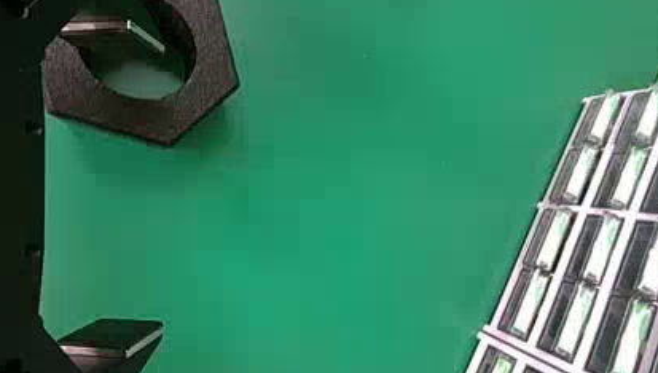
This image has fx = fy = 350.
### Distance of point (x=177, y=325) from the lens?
226 mm.

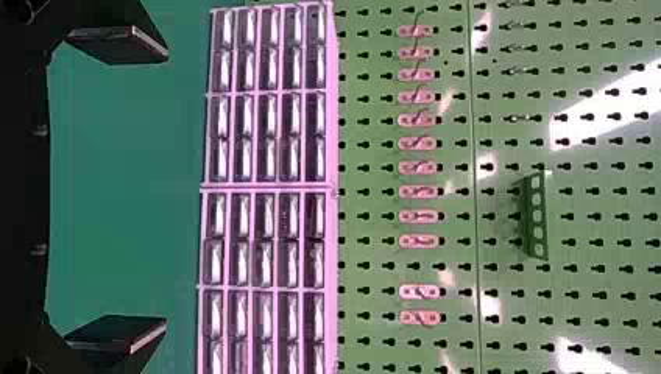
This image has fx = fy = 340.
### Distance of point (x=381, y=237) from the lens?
686 mm.

